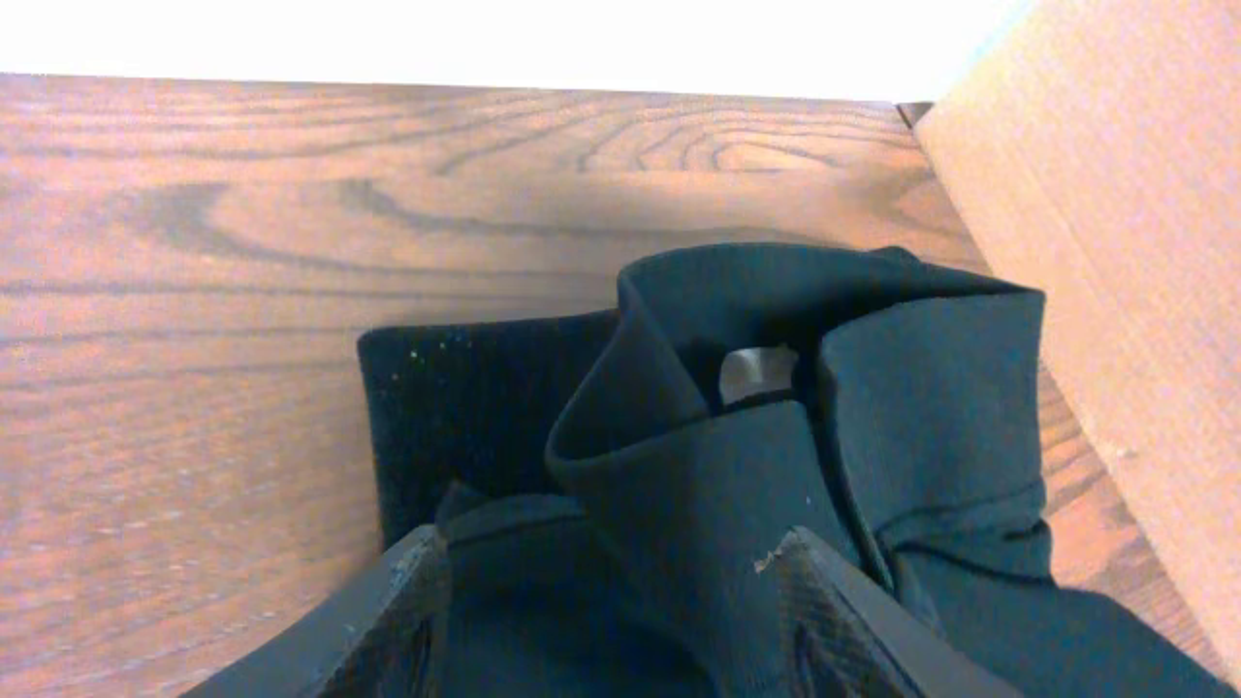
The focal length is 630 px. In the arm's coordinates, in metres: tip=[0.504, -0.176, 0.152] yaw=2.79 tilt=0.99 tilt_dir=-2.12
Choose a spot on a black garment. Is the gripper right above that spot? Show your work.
Black garment: at (613, 493)
Where the gripper would land: (540, 622)
Gap right in the picture ≈ 0.008 m
Gap up in the picture ≈ 0.023 m
Picture right, in the arm's axes = (cos(yaw), sin(yaw)) = (cos(2.79), sin(2.79)) = (-0.939, 0.344)
Picture up, in the arm's axes = (-sin(yaw), cos(yaw)) = (-0.344, -0.939)
Move = gap right × picture right + gap up × picture up = 0.008 × (-0.939, 0.344) + 0.023 × (-0.344, -0.939) = (-0.015, -0.019) m
Target = tip + move = (0.504, -0.176) + (-0.015, -0.019) = (0.489, -0.195) m
Distance to move = √((-0.015)² + (-0.019)²) = 0.024 m
Lined up (within 0.02 m)? 0.024 ≥ 0.02, so no
